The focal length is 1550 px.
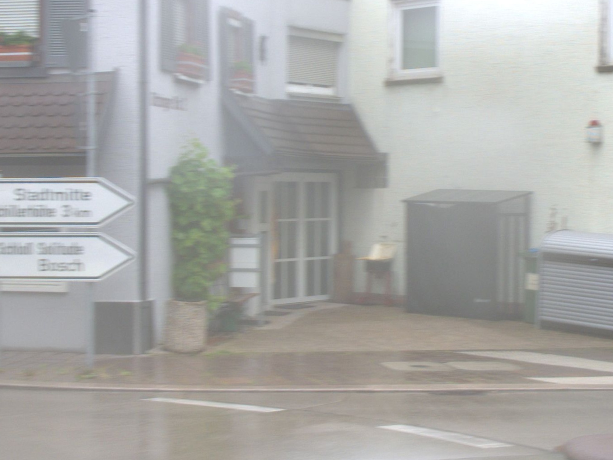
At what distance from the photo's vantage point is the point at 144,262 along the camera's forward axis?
17762mm

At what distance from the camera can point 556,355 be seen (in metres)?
18.5

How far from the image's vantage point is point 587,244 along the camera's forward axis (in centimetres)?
2078

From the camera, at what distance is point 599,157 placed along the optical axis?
22.0 meters

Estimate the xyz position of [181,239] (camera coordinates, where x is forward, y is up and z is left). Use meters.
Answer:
(18.73, -0.11, 1.51)

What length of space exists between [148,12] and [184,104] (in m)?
1.55

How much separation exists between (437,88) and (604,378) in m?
8.63

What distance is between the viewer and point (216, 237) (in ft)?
61.5

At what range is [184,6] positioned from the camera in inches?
734

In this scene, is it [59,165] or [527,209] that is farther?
[527,209]

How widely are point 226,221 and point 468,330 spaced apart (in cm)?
405

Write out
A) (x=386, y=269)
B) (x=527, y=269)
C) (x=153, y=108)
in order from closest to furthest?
(x=153, y=108), (x=527, y=269), (x=386, y=269)

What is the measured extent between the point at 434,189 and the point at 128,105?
7908mm

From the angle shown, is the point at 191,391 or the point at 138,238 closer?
the point at 191,391

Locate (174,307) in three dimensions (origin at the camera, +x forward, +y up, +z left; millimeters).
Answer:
(18477, -921, 1572)

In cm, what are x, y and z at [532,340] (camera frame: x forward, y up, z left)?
(2008, -142, -293)

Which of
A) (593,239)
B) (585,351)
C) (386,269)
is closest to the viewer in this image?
(585,351)

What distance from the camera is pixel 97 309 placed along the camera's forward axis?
17.9 metres

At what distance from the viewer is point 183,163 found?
18758 mm

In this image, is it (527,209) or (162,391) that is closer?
(162,391)

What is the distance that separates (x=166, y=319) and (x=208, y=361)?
74 centimetres

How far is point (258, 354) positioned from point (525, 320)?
18.7 ft

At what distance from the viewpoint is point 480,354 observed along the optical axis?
60.7ft
